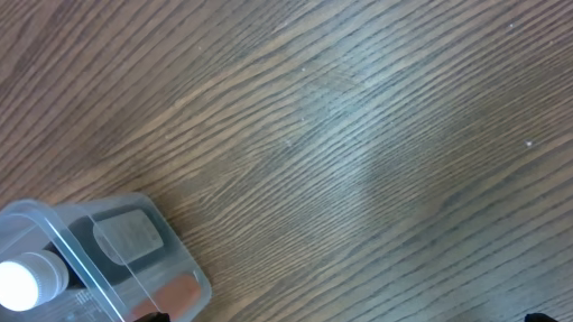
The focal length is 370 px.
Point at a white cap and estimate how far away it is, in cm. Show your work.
Pixel: (28, 278)
Edges: (19, 256), (39, 303)
Span in pixels = √((39 − 19)² + (303 − 256)²) = 51 px
Physical span ≈ 2.9 cm
Distance = focal length × physical span / span in pixels = 370 × 2.9 / 51 = 21.0 cm
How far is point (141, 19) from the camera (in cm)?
27.5
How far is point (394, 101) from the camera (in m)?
0.257
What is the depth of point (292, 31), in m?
0.258
